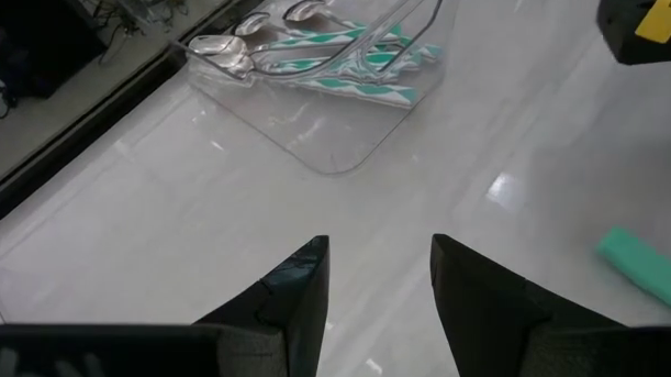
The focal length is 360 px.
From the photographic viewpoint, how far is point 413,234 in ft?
0.75

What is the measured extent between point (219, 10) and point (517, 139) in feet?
1.12

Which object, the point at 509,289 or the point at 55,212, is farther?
the point at 55,212

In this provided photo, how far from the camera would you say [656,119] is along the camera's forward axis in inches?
9.23

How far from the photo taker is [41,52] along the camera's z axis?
1865mm

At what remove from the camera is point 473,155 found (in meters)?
0.25

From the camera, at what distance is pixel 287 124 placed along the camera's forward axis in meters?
0.30

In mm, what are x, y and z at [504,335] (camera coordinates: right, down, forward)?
(31, 27, 63)

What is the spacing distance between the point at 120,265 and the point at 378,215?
0.19 m

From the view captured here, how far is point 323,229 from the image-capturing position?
24.5 centimetres

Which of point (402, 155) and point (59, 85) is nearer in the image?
point (402, 155)

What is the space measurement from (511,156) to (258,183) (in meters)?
0.18

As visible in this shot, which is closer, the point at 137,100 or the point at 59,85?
the point at 137,100

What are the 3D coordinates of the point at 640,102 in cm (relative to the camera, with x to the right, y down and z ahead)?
(21.4, -6.0, 24.3)

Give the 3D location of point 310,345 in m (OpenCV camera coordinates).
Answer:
(-0.006, 0.035, 0.078)

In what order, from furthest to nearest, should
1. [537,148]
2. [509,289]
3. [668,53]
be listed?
[537,148], [668,53], [509,289]

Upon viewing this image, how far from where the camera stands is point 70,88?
196.6 centimetres

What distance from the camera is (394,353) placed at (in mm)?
195

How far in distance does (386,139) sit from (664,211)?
0.583ft

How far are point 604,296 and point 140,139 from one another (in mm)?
373

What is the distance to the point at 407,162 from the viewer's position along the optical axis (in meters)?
0.26

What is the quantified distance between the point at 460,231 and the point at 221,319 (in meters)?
0.19

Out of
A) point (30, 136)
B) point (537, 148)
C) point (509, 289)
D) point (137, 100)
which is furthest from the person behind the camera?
point (30, 136)
